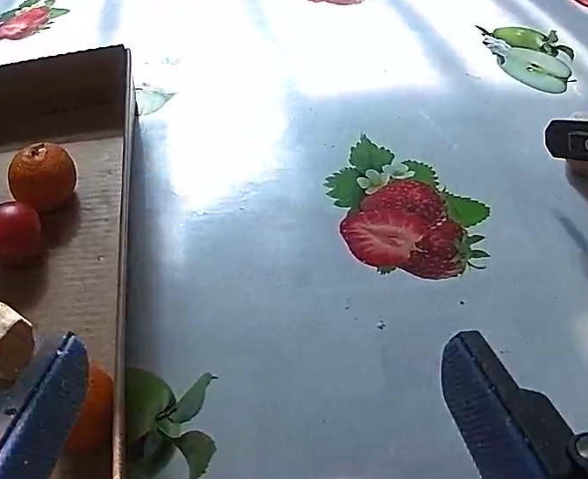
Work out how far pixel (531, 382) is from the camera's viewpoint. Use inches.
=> 7.6
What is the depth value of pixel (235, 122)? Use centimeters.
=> 29.3
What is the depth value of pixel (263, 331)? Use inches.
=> 8.3
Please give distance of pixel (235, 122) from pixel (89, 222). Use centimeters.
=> 10.0
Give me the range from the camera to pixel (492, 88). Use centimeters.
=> 31.3
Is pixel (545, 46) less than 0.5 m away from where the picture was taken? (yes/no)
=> Yes
